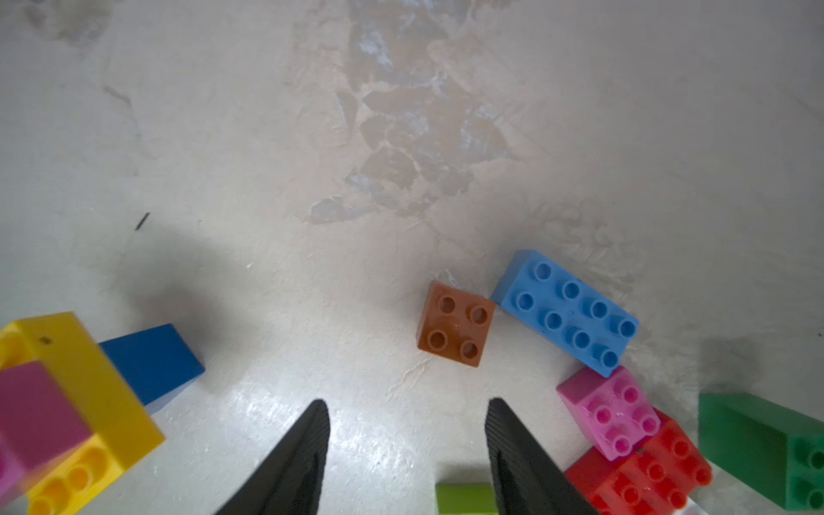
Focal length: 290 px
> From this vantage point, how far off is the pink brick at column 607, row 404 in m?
~0.145m
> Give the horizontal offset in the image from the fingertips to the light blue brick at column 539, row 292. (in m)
right by 0.065m
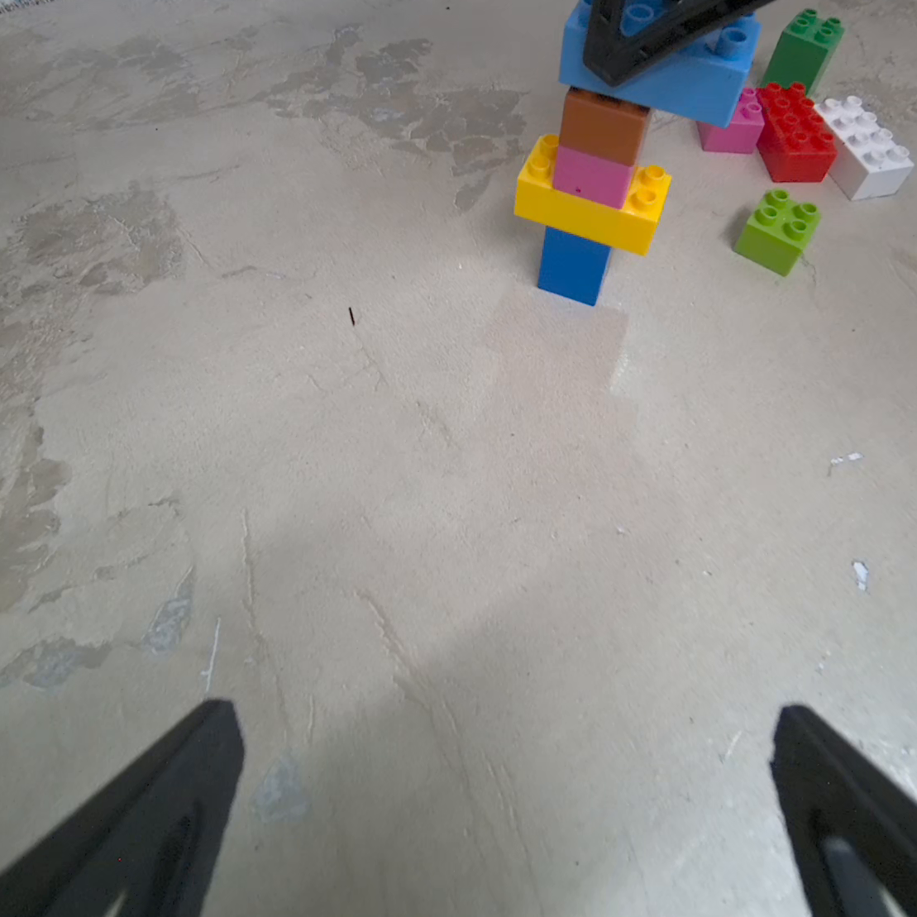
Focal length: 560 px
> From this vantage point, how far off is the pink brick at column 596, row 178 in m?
~0.229m
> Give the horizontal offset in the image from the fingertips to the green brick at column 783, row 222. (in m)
right by 0.142m
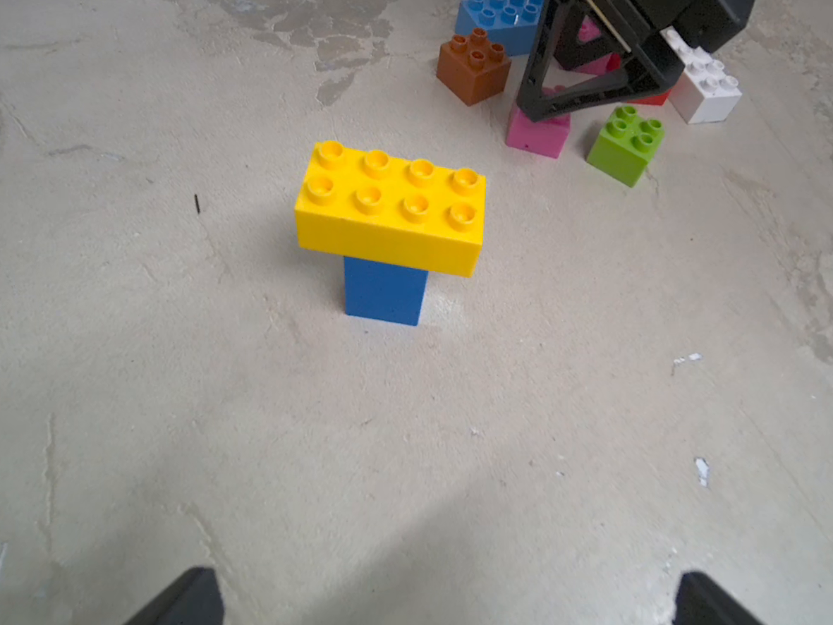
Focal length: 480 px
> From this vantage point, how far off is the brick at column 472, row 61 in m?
~0.266m
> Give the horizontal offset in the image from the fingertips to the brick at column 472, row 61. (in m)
right by 0.011m
